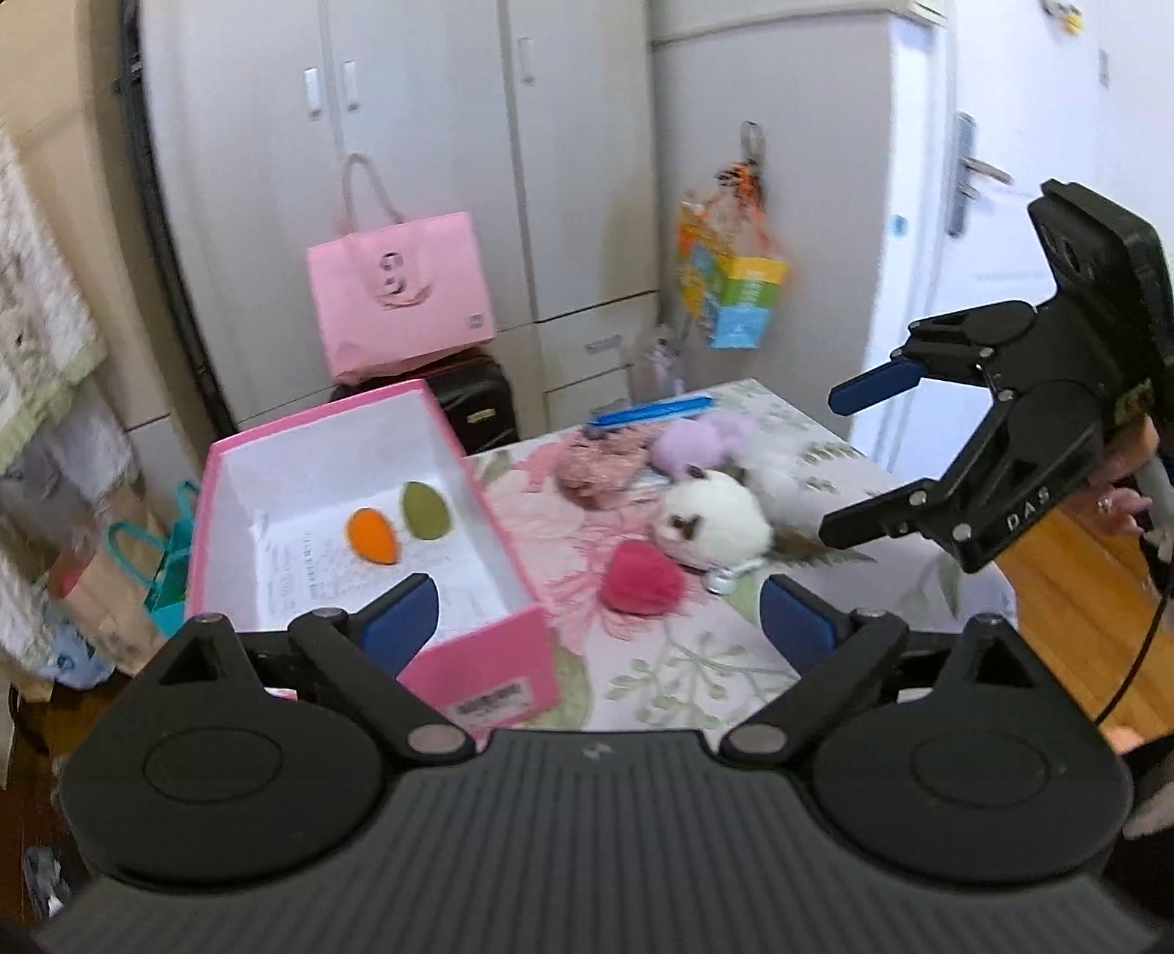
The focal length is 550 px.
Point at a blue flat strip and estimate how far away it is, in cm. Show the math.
Pixel: (650, 412)
Endpoints: (588, 423), (714, 401)
Size in pixels = √((714 - 588)² + (423 - 401)²) = 128 px
Real size ≈ 12.2 cm
Distance from the camera = focal length × real size / size in pixels = 550 × 12.2 / 128 = 52.4 cm
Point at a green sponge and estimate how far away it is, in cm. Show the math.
Pixel: (426, 511)
Endpoints: (418, 482), (432, 540)
Size in pixels = √((432 - 418)² + (540 - 482)²) = 60 px
Real size ≈ 5.1 cm
Distance from the camera = focal length × real size / size in pixels = 550 × 5.1 / 60 = 46.8 cm
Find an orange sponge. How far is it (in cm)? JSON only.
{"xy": [373, 536], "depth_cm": 42.2}
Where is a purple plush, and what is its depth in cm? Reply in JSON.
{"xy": [698, 445], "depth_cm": 46.1}
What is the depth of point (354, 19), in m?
0.682
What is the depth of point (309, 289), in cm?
91.5
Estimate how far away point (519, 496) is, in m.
0.499
